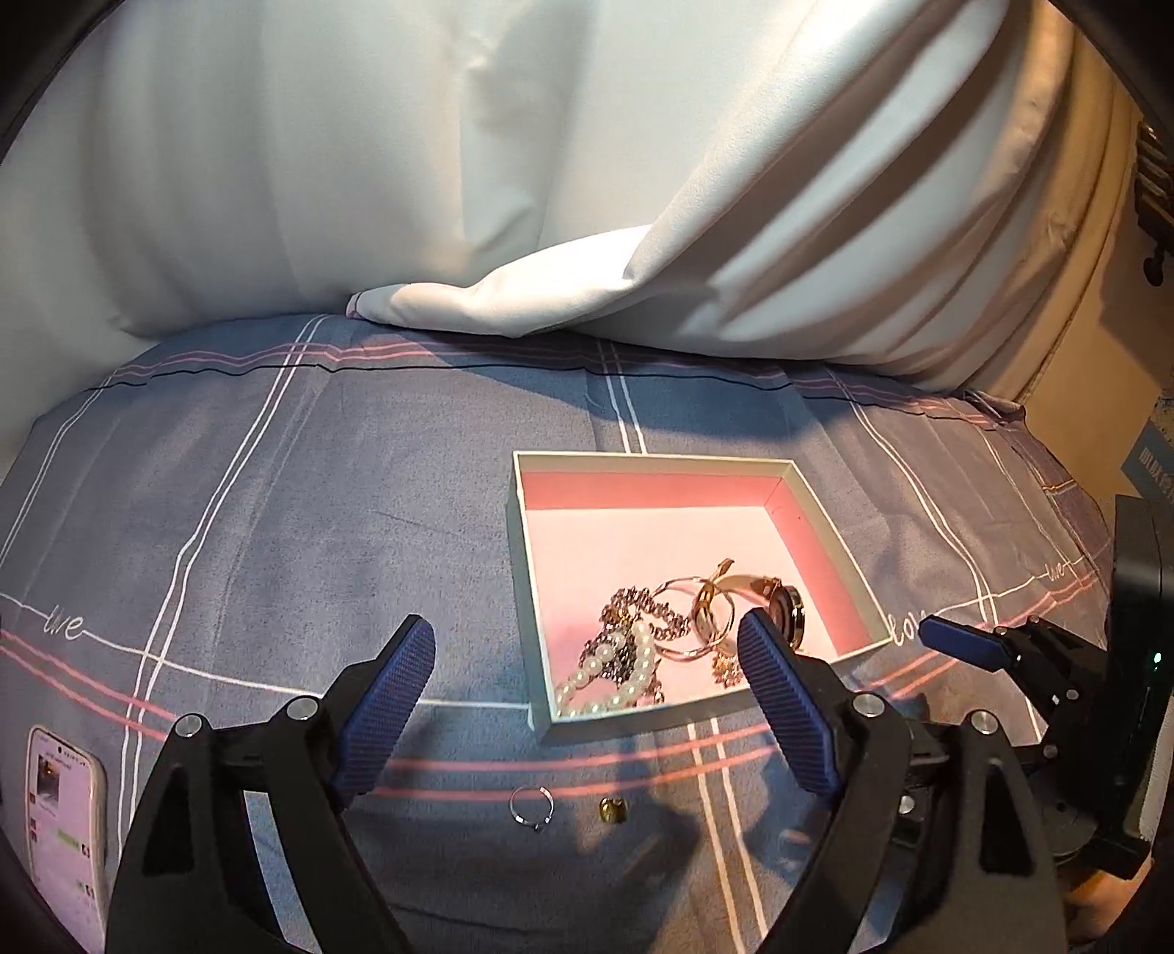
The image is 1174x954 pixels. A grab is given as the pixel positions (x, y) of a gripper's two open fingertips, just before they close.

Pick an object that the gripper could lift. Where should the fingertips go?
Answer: [[692, 672], [733, 748]]

